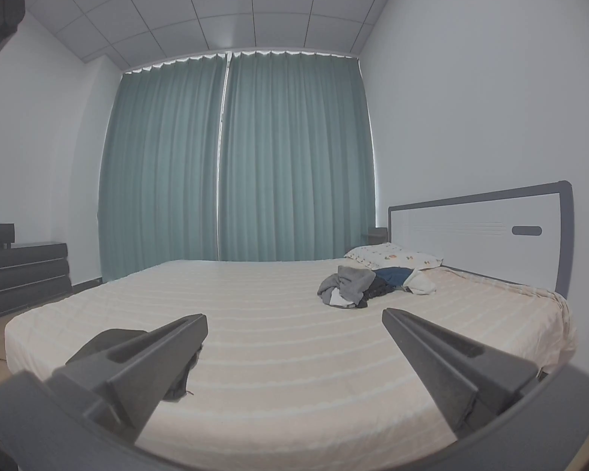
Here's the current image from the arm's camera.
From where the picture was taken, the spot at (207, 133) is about 6.0 feet away.
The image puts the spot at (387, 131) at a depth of 5.3 feet.
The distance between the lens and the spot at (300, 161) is 6.3 feet.
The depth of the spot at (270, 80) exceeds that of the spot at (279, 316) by 3.8 feet.
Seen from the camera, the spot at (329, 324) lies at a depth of 2.0 feet.
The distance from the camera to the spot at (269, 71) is 5.9 feet.
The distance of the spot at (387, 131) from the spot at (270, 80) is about 4.7 feet.
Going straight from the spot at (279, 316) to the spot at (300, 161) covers 5.4 feet.
